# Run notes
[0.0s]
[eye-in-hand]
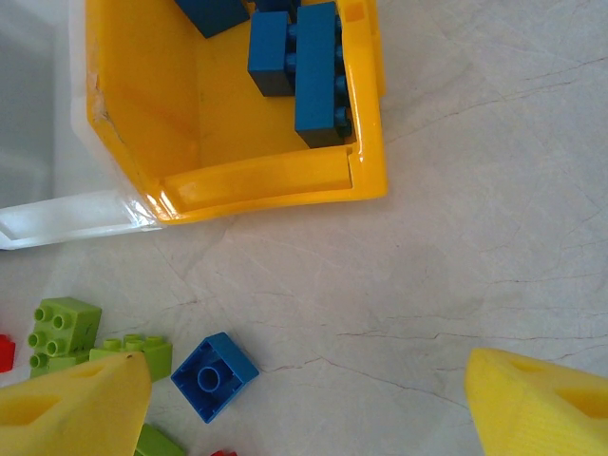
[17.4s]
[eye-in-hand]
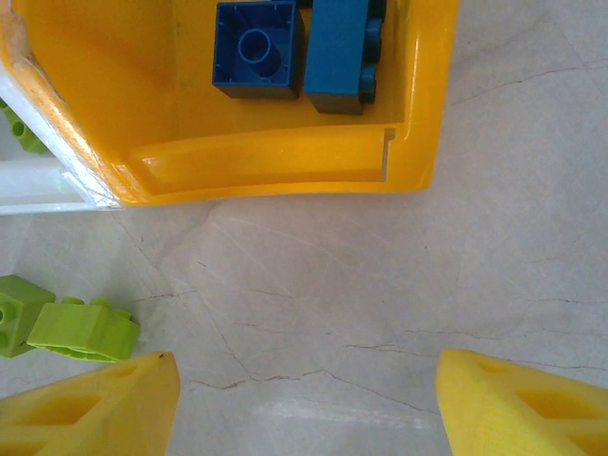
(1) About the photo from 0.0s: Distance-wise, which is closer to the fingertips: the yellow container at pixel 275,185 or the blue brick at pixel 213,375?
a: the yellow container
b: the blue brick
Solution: a: the yellow container
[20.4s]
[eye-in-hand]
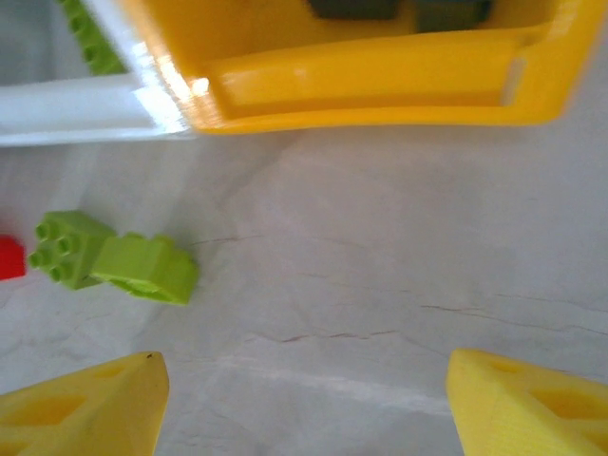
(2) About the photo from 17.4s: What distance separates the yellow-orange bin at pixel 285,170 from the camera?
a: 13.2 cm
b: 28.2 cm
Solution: a: 13.2 cm
